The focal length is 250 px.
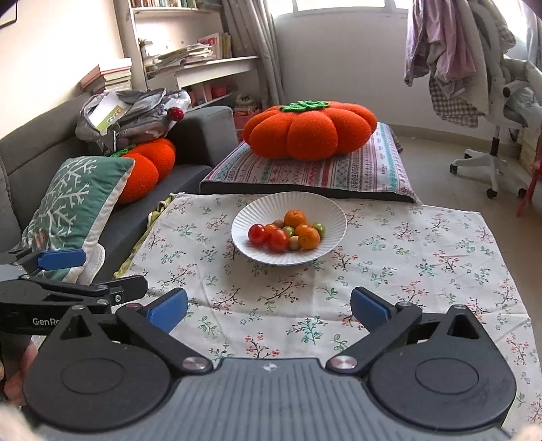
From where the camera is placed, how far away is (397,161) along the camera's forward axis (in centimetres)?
59.6

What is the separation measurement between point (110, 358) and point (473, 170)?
184.7 cm

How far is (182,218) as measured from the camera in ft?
1.889

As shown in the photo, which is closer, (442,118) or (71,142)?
(71,142)

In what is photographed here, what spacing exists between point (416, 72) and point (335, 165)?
3.255ft

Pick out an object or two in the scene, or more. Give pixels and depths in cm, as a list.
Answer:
- white ribbed plate (251,210): 51.5 cm
- floral cloth (407,258): 39.8 cm

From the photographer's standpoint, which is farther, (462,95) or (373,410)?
(462,95)

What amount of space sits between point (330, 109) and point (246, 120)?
1418mm

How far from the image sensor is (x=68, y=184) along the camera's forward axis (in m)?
0.448

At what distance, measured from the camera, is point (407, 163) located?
140.2 cm

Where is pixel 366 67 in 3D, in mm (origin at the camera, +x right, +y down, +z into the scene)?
(762, -1271, 1561)

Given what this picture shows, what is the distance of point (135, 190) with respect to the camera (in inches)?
22.91

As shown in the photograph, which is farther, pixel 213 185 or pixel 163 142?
pixel 163 142

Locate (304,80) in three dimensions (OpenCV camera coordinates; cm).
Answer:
(29.0, -124.6, 182.3)

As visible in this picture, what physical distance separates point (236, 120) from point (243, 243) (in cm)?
167.5

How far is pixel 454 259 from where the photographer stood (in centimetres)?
36.9

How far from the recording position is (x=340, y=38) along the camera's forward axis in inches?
58.51

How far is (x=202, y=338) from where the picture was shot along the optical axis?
338 mm
